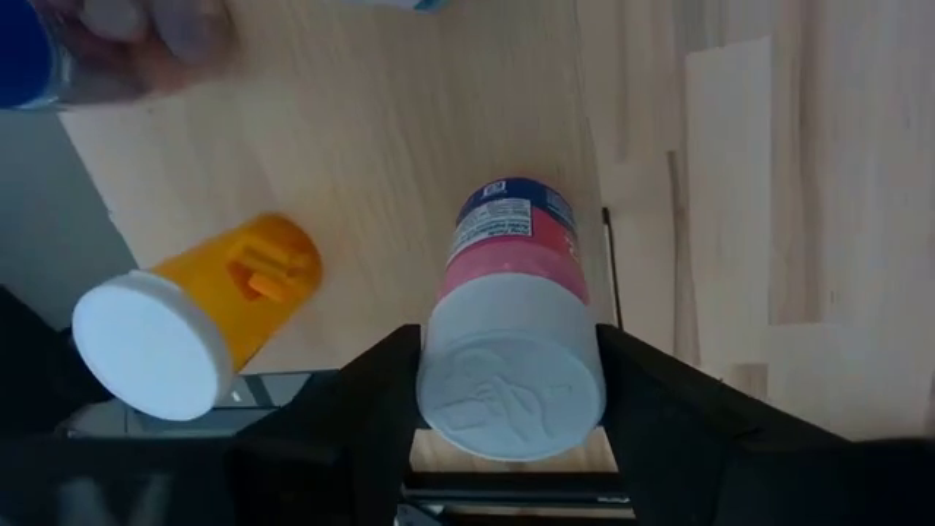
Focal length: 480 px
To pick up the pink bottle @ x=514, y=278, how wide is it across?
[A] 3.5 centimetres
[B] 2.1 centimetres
[A]
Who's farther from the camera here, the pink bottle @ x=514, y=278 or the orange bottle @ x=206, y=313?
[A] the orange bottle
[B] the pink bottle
[A]
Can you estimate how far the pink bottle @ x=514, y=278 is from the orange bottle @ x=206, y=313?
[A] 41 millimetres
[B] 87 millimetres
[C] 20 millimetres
[B]
